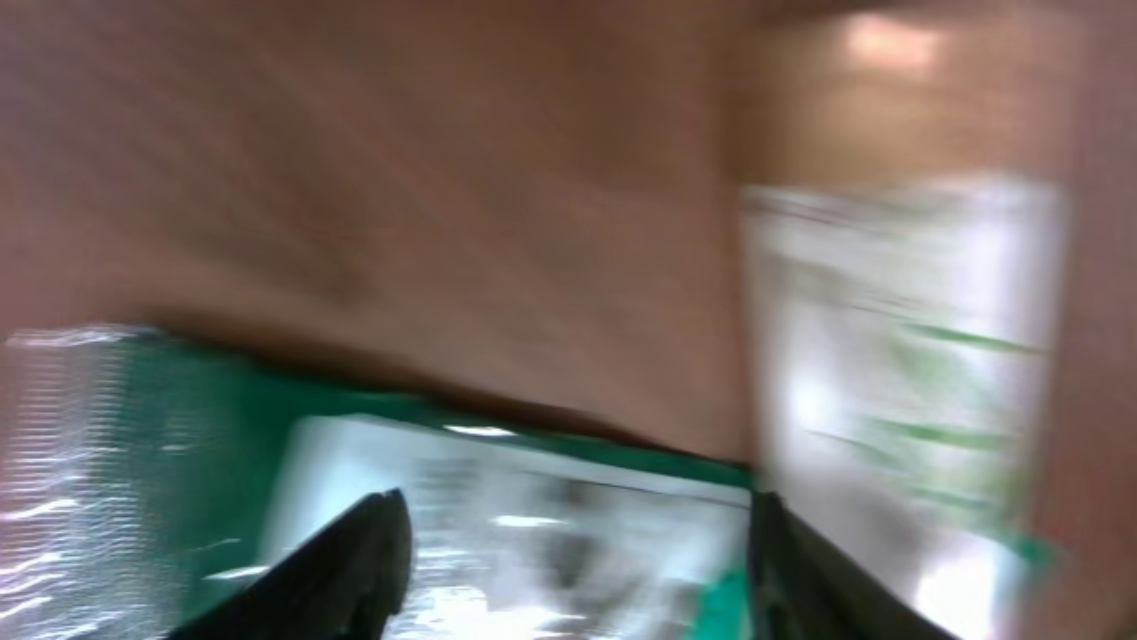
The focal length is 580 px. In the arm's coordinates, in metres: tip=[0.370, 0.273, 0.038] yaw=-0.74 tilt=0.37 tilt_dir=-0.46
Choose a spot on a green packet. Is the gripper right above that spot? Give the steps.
Green packet: pixel (187, 456)
Spot straight below the gripper: (495, 408)
Gap right in the picture ≈ -0.064 m
Gap up in the picture ≈ -0.001 m
Picture right, in the arm's axes = (cos(yaw), sin(yaw)) = (cos(-0.74), sin(-0.74)) = (0.738, -0.674)
Picture up, in the arm's axes = (-sin(yaw), cos(yaw)) = (0.674, 0.738)
Move = gap right × picture right + gap up × picture up = -0.064 × (0.738, -0.674) + (-0.001) × (0.674, 0.738) = (-0.048, 0.042) m
Goal = tip + move = (0.370, 0.273) + (-0.048, 0.042) = (0.322, 0.315) m
Distance to move = √((-0.048)² + 0.042²) = 0.064 m
Lined up (within 0.02 m)? 0.064 ≥ 0.02, so no
